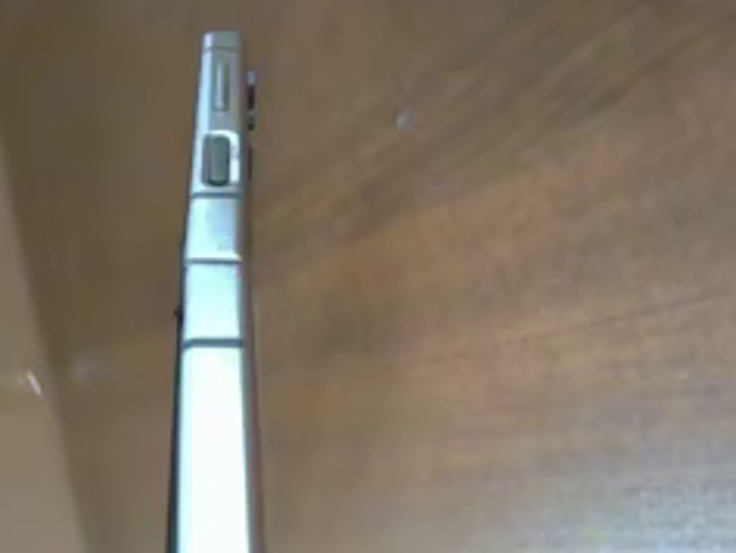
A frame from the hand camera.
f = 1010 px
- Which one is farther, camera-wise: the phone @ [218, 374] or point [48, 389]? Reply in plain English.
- I think point [48, 389].
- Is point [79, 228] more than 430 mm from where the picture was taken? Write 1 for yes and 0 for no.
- 1
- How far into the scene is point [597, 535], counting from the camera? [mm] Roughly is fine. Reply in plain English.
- Close to 338 mm.
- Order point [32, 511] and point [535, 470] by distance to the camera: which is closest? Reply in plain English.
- Point [535, 470] is the nearer one.
